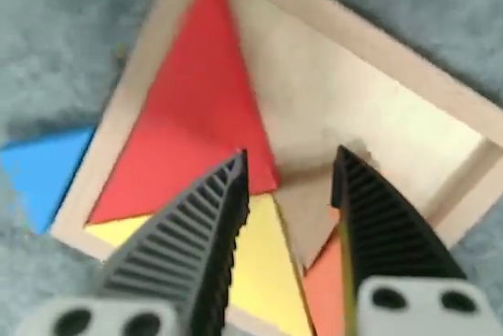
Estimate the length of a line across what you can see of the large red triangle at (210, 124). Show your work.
Real size ~ 4.0 cm
Opposite edges: (148, 95), (271, 153)
Size in the image = sqrt((271 - 148)**2 + (153 - 95)**2) = 136 px
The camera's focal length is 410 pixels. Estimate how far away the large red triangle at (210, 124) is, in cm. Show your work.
Distance from the camera = focal length * real size / size in the image = 410 * 4.0 / 136 = 12.1 cm
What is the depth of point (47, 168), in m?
0.14
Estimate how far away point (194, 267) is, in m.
0.08
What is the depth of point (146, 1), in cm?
11.8
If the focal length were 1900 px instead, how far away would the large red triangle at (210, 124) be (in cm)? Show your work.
Distance from the camera = focal length * real size / size in the image = 1900 * 4.0 / 136 = 55.9 cm
